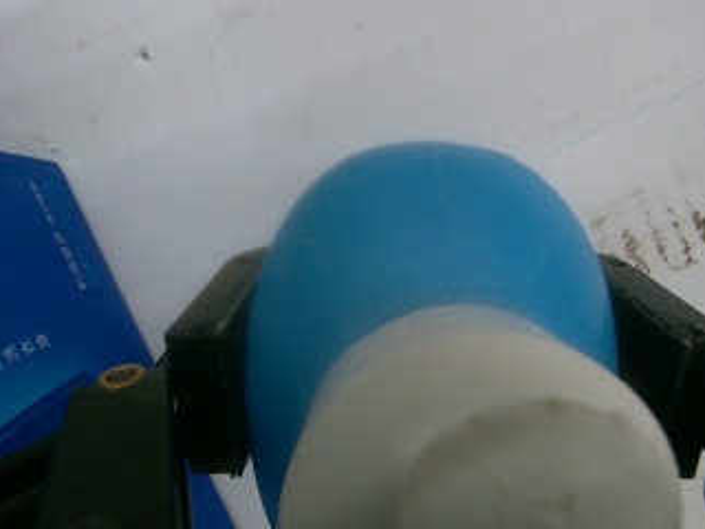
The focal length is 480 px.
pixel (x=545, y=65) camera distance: 21.0 cm
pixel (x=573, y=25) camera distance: 20.8 cm
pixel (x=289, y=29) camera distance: 21.2 cm
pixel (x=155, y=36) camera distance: 21.5 cm
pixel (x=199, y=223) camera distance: 22.4 cm
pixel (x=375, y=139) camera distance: 21.7 cm
